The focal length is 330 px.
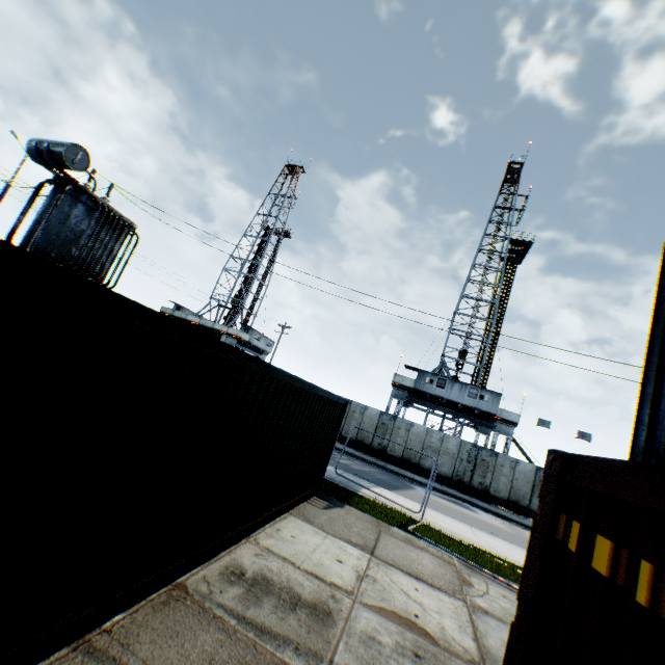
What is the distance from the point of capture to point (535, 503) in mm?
21969

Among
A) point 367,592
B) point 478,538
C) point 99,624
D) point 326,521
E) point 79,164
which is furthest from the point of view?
point 478,538

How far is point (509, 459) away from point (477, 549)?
14.4 metres

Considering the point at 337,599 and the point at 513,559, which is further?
the point at 513,559

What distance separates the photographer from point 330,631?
172 inches

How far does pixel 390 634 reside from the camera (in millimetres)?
4758

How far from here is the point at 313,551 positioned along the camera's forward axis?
6438 mm

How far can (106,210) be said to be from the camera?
11.1 metres

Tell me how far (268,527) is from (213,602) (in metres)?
2.71

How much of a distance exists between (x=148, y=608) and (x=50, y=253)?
11.0 meters

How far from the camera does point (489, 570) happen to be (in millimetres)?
9273

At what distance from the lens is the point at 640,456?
11.3 ft

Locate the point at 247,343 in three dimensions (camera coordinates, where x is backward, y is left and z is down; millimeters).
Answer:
(-42562, 10840, 1397)

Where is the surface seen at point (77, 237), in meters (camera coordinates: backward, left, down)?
(-10.98, 8.42, -3.14)

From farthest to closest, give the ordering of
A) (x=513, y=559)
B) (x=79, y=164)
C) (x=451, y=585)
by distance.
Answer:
(x=513, y=559) → (x=79, y=164) → (x=451, y=585)

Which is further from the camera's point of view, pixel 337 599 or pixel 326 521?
pixel 326 521

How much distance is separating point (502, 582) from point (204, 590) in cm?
791

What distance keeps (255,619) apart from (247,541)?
1.89 meters

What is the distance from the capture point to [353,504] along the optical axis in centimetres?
1088

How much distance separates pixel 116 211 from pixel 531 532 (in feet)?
46.8

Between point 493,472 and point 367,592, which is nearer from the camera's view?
point 367,592

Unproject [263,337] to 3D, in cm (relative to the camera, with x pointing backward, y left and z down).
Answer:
(-4578, 951, 64)

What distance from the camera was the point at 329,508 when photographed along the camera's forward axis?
9.34 metres
